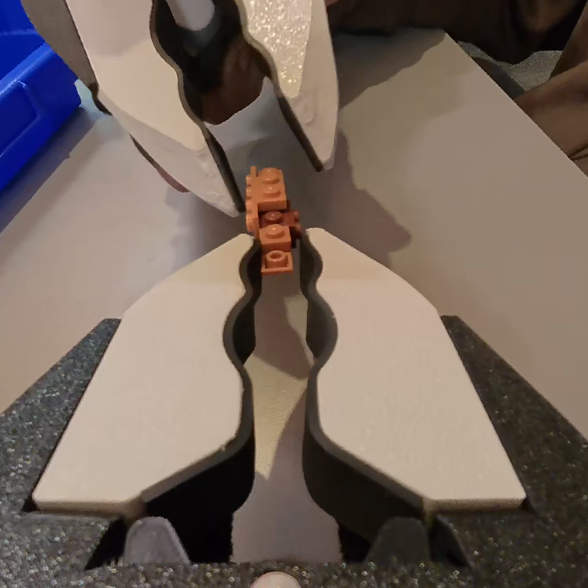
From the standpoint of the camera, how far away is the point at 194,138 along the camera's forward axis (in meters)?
0.137

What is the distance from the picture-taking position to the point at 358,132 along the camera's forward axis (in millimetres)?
281

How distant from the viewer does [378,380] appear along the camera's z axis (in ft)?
0.269

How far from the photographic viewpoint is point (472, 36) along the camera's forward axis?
0.352 meters

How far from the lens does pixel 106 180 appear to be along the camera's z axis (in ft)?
0.944

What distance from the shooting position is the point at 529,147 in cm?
25.3

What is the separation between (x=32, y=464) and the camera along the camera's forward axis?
0.068 metres
